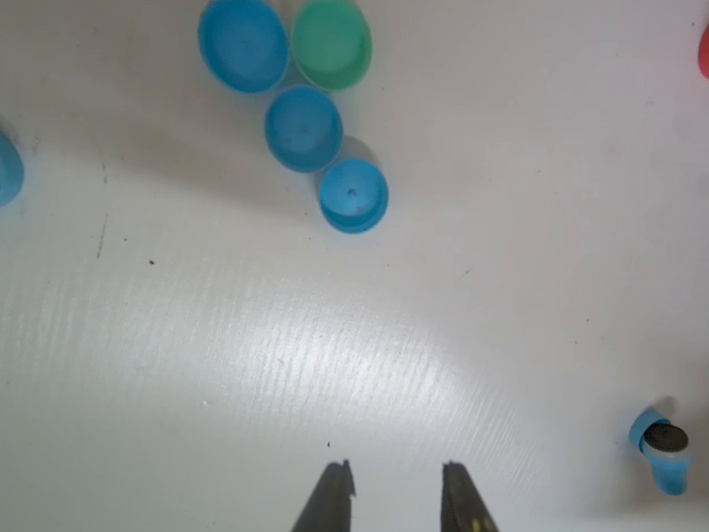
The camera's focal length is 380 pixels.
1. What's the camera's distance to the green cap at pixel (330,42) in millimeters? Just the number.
128
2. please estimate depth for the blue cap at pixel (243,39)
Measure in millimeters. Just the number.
124
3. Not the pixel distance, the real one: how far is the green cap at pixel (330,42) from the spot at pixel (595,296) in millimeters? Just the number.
168
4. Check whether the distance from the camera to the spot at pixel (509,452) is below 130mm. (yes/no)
no
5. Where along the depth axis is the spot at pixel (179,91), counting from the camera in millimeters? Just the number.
128
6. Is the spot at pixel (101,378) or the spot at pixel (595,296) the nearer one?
spot at pixel (101,378)
